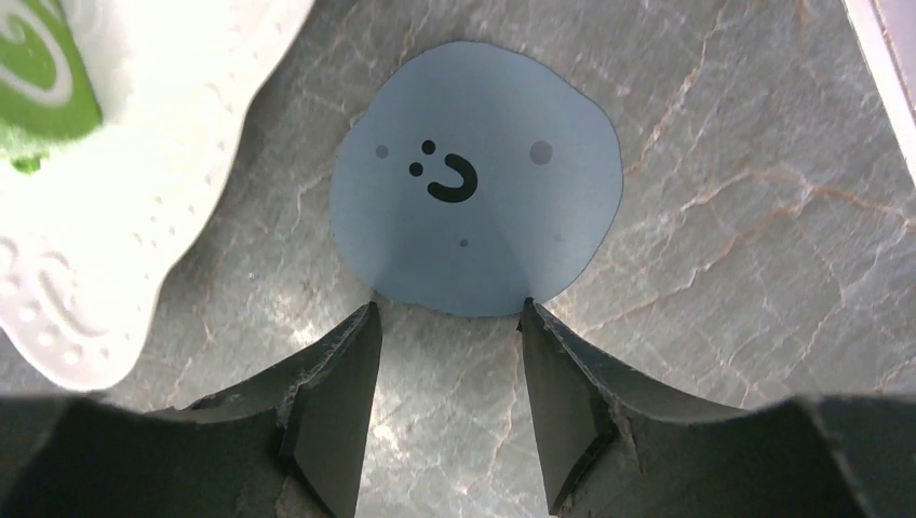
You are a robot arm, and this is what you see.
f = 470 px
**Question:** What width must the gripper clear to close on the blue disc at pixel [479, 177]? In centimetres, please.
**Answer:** Something like 8.4 cm.

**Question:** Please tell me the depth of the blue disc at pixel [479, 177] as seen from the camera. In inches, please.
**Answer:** Maybe 5.6 in.

